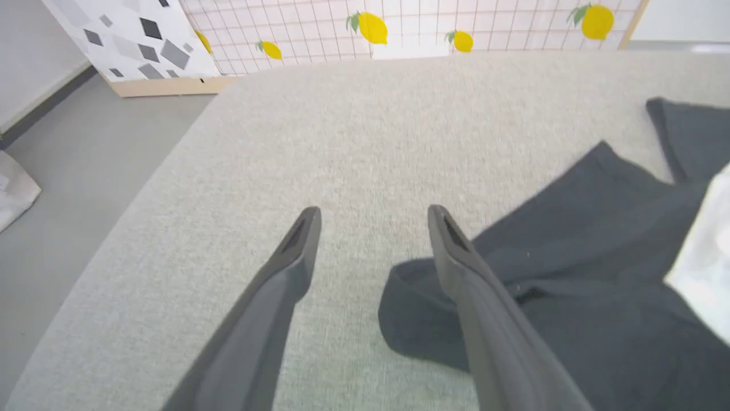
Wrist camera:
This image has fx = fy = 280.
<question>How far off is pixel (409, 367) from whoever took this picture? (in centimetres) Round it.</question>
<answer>15 centimetres.</answer>
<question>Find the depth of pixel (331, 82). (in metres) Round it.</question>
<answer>0.35 metres.</answer>
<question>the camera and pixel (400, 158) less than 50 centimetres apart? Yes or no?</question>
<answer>Yes.</answer>
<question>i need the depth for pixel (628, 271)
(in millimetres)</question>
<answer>157 millimetres.</answer>
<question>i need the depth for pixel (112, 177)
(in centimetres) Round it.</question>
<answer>91 centimetres.</answer>
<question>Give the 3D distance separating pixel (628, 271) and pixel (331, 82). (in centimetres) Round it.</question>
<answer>33 centimetres.</answer>
